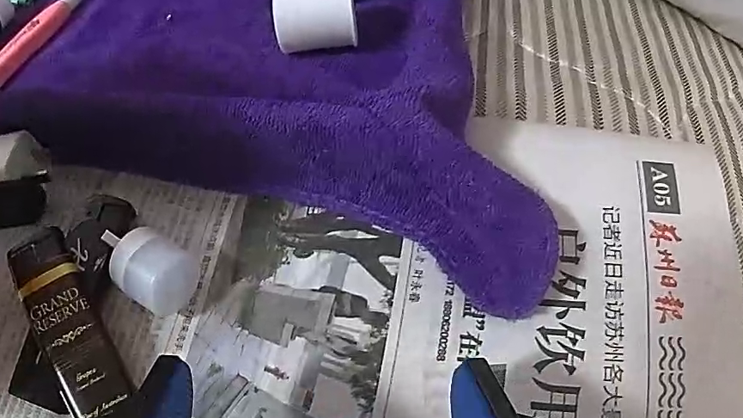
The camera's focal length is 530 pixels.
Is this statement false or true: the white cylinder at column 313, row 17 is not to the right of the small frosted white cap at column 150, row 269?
false

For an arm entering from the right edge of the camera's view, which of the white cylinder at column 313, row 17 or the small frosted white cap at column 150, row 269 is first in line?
the white cylinder

